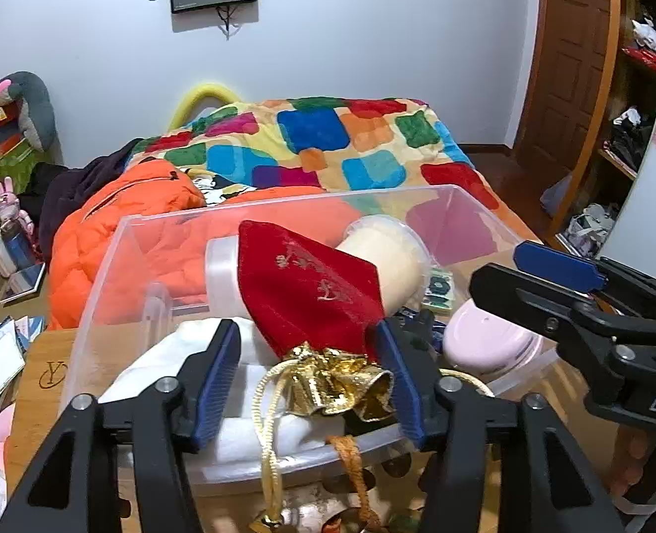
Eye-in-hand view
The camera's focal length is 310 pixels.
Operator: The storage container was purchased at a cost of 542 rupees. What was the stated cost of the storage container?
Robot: The stated cost of the storage container was 542 rupees.
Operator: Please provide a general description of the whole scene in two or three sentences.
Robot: Black robotic jaws with blue pads are positioned over a clear plastic container holding assorted items, including a white cloth and a round pale pink object, with a red and gold drawstring pouch between the nearer jaws. Behind the container are a bright orange puffy item and a bed with a multicoloured patchwork-patterned cover. A pale wall, a brown door and shelves holding various articles are visible in the background.
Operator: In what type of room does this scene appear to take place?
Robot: A bedroom
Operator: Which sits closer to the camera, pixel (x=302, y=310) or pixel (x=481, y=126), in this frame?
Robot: pixel (x=302, y=310)
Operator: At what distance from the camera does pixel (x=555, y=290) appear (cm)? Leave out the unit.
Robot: 8.6
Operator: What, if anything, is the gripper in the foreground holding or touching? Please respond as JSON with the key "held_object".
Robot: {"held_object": "red drawstring pouch with a gold top"}
